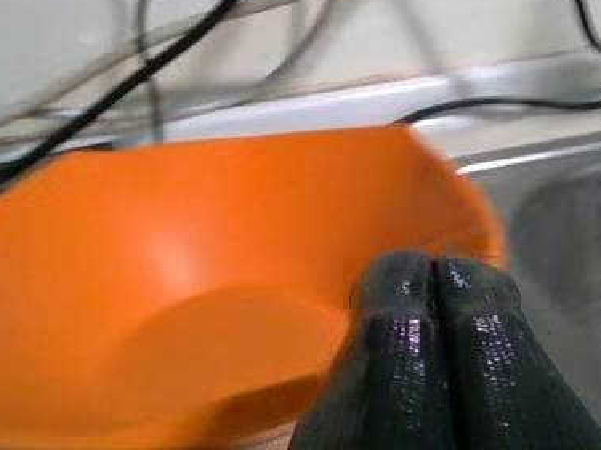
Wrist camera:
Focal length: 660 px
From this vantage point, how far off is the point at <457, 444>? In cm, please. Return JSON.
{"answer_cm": 6.2}
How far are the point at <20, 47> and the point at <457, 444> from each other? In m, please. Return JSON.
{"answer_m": 0.386}
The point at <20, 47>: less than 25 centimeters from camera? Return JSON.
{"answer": false}
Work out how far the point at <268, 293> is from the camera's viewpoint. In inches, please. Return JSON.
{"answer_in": 11.1}
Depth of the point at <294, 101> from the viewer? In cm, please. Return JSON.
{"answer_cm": 43.8}
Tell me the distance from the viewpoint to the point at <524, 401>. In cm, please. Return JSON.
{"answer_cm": 6.3}
